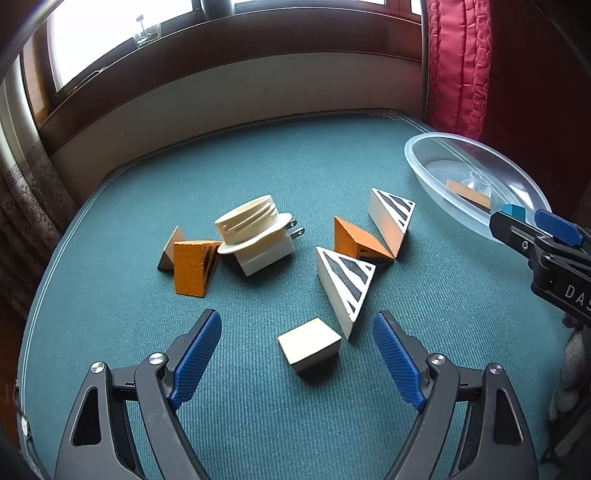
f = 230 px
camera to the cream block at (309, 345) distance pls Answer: 11.4 centimeters
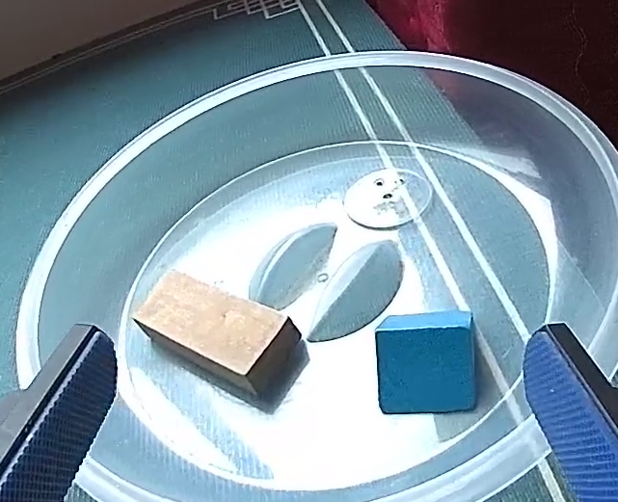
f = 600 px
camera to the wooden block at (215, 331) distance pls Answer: 20.6 centimeters
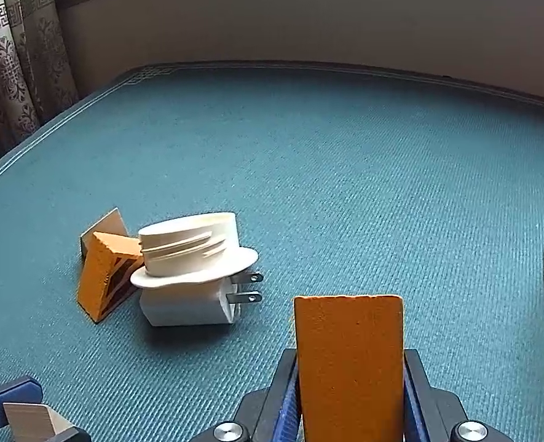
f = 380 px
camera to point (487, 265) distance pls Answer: 18.4 centimeters
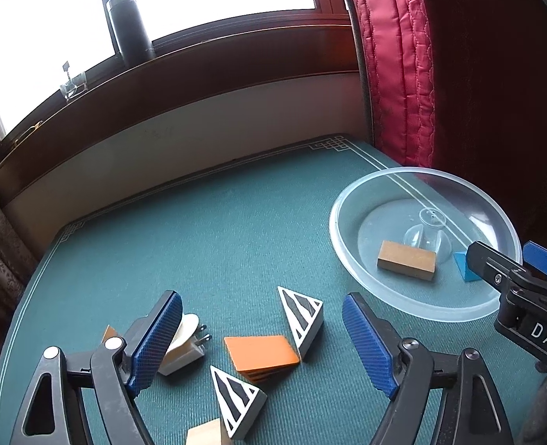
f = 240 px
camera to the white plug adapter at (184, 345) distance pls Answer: 16.5 centimeters
